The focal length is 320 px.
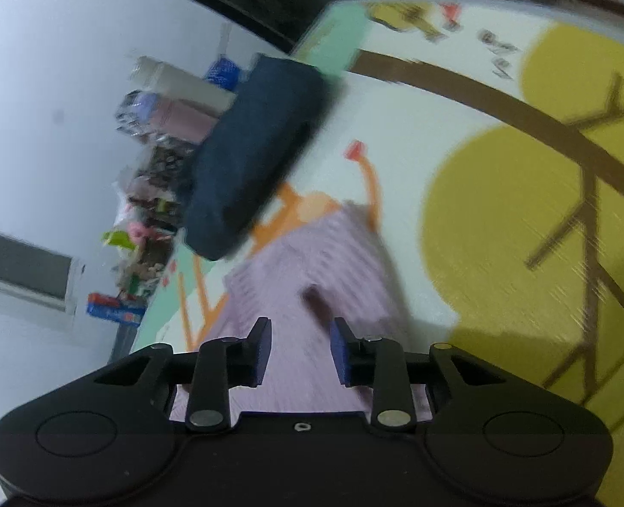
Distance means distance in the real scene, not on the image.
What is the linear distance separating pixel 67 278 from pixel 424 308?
195.0 cm

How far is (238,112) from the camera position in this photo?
0.43m

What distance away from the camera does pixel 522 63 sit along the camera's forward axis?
6.49 inches

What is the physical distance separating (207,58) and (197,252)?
1085 mm

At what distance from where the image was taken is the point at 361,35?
345mm

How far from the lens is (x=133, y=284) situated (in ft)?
2.24

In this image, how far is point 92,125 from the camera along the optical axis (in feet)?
3.34

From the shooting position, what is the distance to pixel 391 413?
58 millimetres

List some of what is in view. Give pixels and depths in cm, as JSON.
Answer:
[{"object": "shirt", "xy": [304, 270], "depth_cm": 27.4}]

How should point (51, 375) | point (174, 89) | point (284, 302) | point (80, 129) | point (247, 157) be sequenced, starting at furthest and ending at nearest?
point (51, 375) → point (80, 129) → point (174, 89) → point (247, 157) → point (284, 302)

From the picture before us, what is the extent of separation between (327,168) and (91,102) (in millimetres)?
1236

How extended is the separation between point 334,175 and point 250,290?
0.466 feet

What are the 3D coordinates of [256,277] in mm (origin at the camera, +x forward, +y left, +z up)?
(319, 56, -24)

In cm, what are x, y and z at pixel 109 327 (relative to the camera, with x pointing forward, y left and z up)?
(165.1, 125.2, -46.1)

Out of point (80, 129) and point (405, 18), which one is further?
point (80, 129)

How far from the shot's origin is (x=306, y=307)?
256 millimetres

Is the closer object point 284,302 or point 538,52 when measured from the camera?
point 538,52

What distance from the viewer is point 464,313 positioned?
0.17 m
